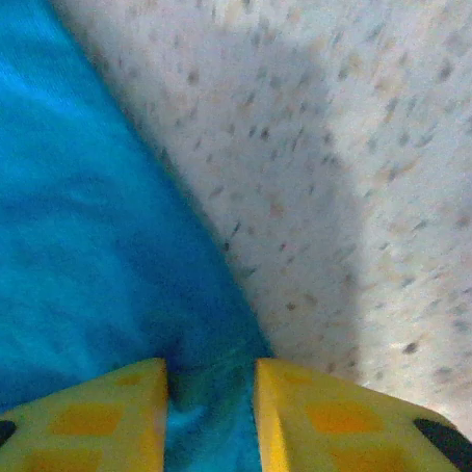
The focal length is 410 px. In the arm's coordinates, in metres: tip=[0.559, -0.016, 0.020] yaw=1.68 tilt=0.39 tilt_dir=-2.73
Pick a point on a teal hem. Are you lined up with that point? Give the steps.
Teal hem: pixel (214, 430)
Where the gripper would land: (212, 374)
Offset right in the image ≈ 0.000 m
Offset up in the image ≈ -0.014 m
Image right, in the arm's axes = (cos(yaw), sin(yaw)) = (cos(1.68), sin(1.68)) = (-0.109, 0.994)
Image up, in the arm's axes = (-sin(yaw), cos(yaw)) = (-0.994, -0.109)
Move = offset right × image right + offset up × image up = 0.000 × (-0.109, 0.994) + (-0.014) × (-0.994, -0.109) = (0.014, 0.002) m
Target = tip + move = (0.559, -0.016) + (0.014, 0.002) = (0.573, -0.014) m
Length of the move = √(0.014² + 0.002²) = 0.014 m
Lined up (within 0.02 m)? 0.014 < 0.02, so yes
